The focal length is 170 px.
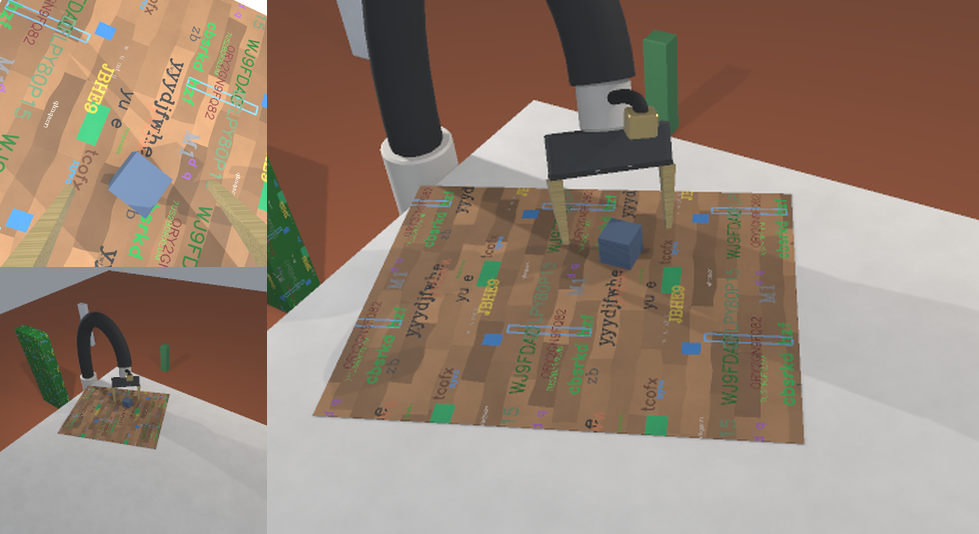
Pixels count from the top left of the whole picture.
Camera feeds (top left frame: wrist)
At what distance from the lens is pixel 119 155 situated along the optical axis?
16.2 cm

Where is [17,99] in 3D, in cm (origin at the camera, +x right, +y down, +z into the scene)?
(-10.7, -3.2, 15.7)

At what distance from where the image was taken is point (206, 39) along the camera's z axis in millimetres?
189

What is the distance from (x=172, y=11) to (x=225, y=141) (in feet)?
0.500

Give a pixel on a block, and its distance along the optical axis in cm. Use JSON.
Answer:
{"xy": [139, 183], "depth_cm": 12.7}

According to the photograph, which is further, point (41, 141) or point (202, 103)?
point (202, 103)

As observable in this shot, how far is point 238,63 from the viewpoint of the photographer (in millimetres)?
190

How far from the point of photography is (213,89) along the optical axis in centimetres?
18.2

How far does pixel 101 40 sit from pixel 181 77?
3.60 inches

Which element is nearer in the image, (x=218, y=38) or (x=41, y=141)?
(x=41, y=141)

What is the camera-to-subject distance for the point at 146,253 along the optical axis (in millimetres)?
155

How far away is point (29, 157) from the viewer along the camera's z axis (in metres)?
0.152

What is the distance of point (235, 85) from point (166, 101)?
3.23 inches

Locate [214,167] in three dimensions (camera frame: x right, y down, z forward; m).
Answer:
(0.083, 0.034, 0.173)

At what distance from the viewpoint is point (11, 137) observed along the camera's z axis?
152mm

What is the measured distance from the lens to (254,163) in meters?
0.178

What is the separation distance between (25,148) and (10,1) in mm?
146
